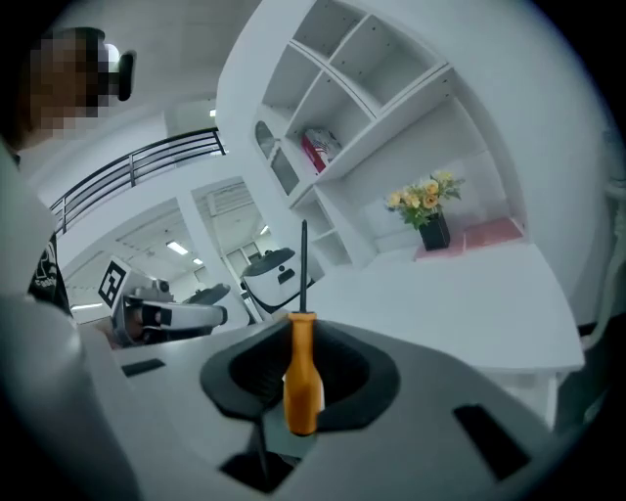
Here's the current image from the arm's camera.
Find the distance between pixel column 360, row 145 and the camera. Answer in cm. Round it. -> 49 cm
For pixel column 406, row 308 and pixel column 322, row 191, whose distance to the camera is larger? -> pixel column 322, row 191
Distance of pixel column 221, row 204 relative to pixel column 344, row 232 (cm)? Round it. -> 287 cm
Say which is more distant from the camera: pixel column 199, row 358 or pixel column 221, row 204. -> pixel column 221, row 204
